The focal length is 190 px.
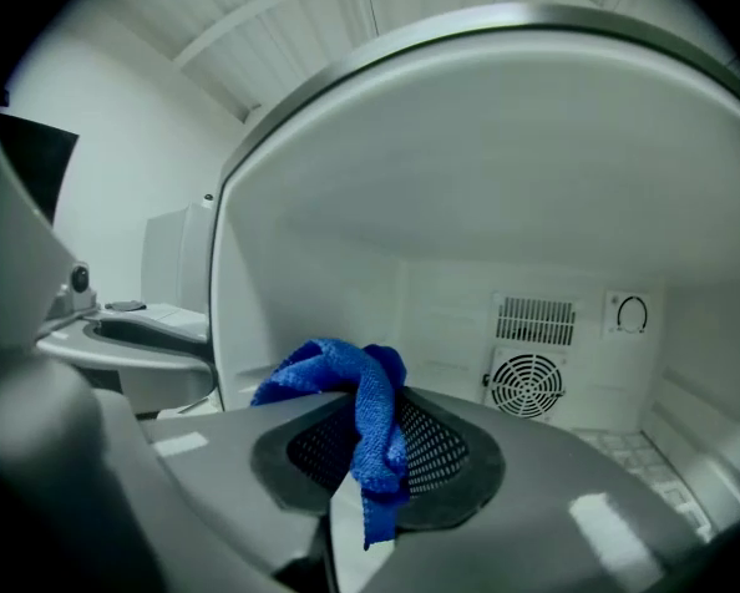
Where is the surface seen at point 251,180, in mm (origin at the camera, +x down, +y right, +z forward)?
(-54, -56, 73)

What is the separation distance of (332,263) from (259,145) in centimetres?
10.3

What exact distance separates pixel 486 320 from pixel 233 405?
24.3cm

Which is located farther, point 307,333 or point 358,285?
point 358,285

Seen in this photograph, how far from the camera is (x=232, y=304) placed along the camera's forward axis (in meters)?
0.094

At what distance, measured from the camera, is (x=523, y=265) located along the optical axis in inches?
6.56

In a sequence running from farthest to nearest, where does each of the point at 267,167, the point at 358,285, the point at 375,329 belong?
the point at 375,329
the point at 358,285
the point at 267,167

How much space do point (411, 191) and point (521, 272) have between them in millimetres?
178

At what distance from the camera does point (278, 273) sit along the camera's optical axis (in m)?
0.116

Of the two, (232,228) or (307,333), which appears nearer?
(232,228)

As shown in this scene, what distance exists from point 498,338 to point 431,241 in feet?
0.463

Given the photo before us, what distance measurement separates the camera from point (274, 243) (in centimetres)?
11.1

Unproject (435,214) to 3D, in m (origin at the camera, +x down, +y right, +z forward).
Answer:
(-0.044, 0.034, 0.092)

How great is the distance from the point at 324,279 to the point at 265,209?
6.9 cm

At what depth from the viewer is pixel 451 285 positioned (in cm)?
21.5

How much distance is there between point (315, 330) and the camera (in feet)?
0.478

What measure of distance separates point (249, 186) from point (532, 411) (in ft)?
1.037

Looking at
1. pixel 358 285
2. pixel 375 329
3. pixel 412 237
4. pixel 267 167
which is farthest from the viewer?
pixel 375 329

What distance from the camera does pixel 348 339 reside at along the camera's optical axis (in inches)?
7.06

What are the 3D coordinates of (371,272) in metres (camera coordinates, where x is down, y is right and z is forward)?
(-0.026, 0.002, 0.201)

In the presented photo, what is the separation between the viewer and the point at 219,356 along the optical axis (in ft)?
0.293

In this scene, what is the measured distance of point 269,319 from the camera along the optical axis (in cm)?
11.4

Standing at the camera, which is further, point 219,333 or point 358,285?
point 358,285
